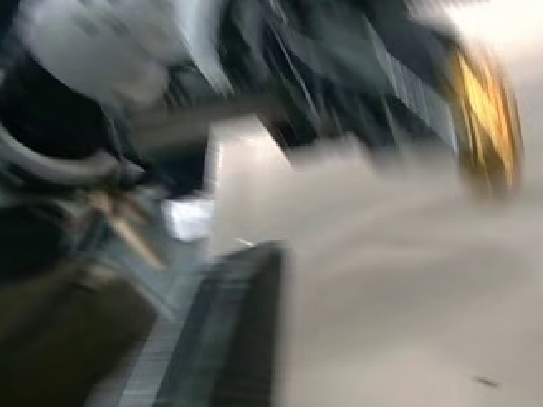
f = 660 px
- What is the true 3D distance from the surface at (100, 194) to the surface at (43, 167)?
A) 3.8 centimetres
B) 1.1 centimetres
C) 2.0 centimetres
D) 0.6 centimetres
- A
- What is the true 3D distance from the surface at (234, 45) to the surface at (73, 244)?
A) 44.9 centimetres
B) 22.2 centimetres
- B
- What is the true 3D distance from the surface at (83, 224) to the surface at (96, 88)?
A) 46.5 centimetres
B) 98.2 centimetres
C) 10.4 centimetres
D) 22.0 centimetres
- C
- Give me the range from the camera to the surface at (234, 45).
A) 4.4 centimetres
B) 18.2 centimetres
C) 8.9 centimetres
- B
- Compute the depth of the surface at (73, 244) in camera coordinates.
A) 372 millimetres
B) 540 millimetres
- A
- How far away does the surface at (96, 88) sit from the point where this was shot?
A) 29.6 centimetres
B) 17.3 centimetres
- A
